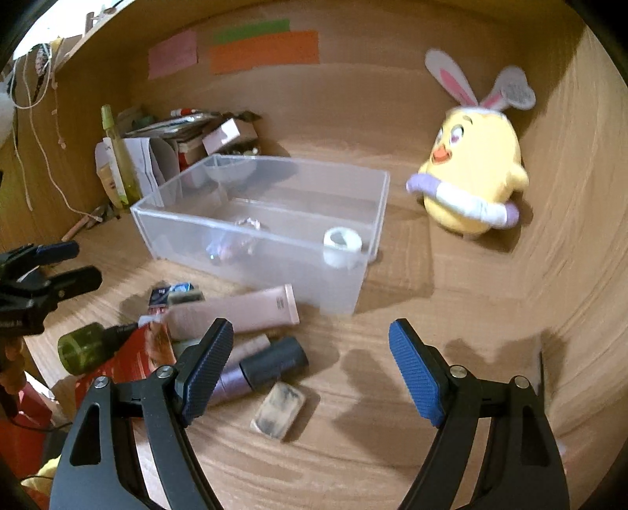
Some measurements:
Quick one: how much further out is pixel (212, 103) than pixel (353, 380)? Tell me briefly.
Roughly 21.2 cm.

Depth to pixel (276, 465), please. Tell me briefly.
About 11.5 cm from the camera.

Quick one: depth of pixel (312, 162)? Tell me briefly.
Approximately 28.5 cm.

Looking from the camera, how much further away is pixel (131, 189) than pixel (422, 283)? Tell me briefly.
Roughly 12.3 cm farther from the camera.

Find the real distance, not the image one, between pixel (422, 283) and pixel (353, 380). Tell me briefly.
The distance is about 12.8 cm.

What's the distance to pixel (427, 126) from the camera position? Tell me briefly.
It's about 31.8 cm away.

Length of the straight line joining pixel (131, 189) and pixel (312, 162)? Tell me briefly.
I get 34.9 cm.

